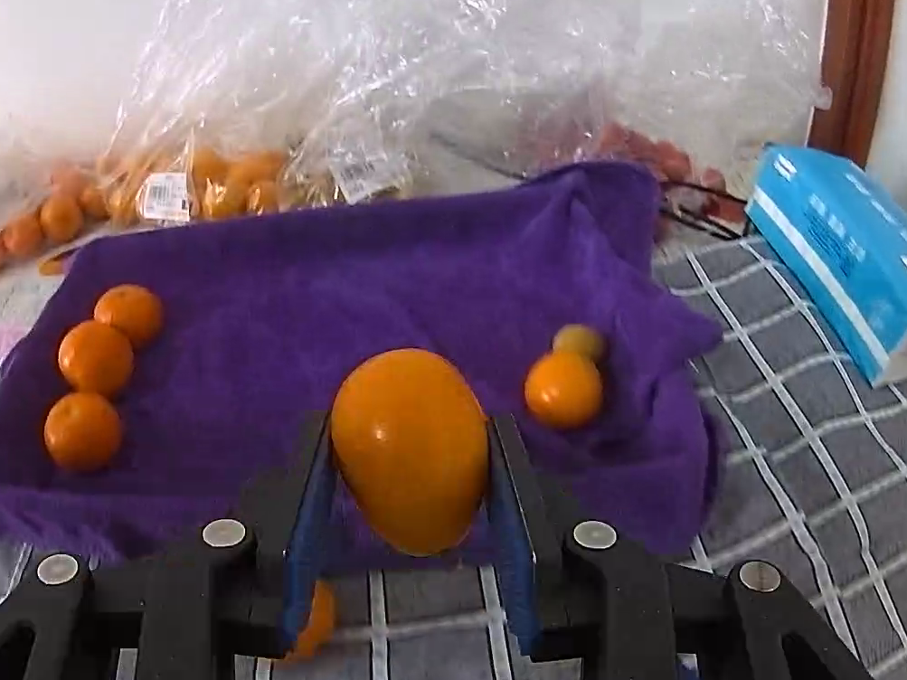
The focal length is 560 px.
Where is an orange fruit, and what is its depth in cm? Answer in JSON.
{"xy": [406, 424], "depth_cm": 10.1}
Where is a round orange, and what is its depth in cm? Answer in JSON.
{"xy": [562, 383], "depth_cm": 22.4}
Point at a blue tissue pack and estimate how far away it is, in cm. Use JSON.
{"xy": [878, 278], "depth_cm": 20.9}
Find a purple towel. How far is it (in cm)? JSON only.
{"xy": [275, 306], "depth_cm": 32.0}
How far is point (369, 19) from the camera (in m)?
0.35
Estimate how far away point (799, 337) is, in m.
0.24
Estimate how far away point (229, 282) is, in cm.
33.8
